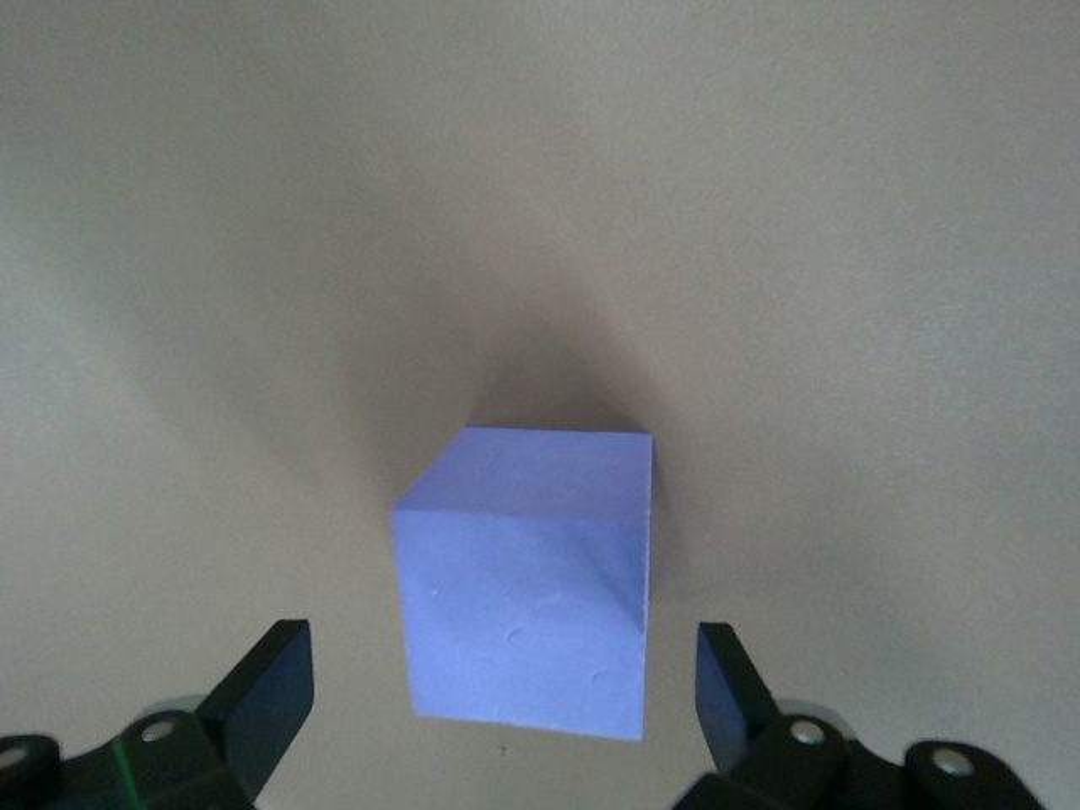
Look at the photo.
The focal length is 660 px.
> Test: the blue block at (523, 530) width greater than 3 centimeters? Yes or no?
Yes
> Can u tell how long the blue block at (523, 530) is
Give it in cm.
8.0
